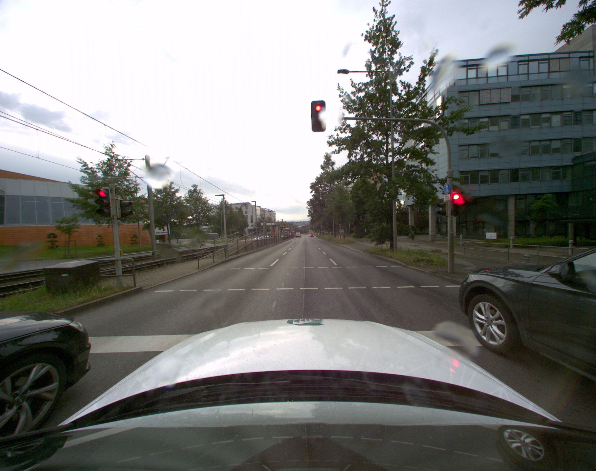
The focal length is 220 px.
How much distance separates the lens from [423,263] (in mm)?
10717

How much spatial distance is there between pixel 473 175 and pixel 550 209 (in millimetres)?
10167

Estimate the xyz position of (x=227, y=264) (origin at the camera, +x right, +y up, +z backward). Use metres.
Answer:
(-4.13, -1.63, -12.28)

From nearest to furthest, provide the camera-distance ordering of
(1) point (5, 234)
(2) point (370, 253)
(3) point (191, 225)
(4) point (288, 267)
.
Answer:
(4) point (288, 267) < (2) point (370, 253) < (1) point (5, 234) < (3) point (191, 225)

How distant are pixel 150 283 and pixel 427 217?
14771 millimetres

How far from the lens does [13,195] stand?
34145 mm

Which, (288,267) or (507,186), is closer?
(288,267)

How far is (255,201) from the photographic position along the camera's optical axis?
24.7m

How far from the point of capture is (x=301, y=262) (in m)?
12.7

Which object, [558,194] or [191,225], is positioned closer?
[558,194]

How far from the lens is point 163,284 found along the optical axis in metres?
7.29

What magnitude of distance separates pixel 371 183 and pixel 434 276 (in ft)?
29.3

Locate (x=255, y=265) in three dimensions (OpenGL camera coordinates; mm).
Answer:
(-2375, -1599, -11439)

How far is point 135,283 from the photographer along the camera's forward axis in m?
7.36

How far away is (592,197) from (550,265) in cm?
4092

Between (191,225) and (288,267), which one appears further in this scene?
(191,225)

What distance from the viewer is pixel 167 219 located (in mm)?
40223

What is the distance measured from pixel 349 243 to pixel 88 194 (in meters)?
34.5

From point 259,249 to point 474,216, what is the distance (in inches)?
1273

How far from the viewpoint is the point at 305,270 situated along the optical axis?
31.7ft

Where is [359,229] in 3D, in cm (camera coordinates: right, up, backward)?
(1291, 95, -4980)

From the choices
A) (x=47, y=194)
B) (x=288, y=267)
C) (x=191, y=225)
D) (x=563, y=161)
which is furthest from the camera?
(x=191, y=225)

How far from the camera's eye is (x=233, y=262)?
13.2m
